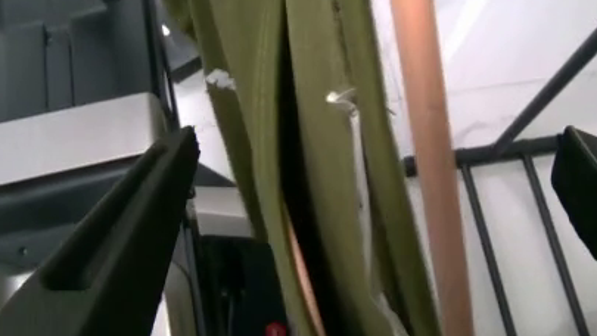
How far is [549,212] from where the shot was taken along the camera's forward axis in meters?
0.974

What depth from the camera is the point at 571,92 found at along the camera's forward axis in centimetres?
107.5

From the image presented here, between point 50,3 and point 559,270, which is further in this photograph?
point 559,270

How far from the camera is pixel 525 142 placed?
100.4cm

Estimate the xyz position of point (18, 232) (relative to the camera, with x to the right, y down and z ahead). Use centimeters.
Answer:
(-20.7, 4.7, 37.2)

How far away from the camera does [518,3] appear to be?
1145 millimetres

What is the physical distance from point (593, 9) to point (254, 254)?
1.065 m

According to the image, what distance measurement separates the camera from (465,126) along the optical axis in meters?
1.047

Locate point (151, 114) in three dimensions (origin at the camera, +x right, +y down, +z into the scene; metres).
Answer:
(-0.108, -0.041, 0.364)

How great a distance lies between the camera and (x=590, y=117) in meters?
1.052

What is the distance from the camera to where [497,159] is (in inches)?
39.63

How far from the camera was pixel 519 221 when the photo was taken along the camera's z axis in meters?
0.971

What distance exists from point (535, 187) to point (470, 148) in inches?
6.50

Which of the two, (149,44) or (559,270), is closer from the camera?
(149,44)

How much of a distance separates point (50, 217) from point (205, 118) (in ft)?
2.283

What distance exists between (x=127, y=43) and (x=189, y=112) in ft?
2.216

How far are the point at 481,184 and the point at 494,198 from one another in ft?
0.130

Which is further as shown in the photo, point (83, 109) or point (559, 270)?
point (559, 270)

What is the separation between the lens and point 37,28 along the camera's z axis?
393 millimetres

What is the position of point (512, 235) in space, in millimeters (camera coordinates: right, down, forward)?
(451, 141, 962)

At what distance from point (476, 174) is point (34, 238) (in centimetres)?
86.5
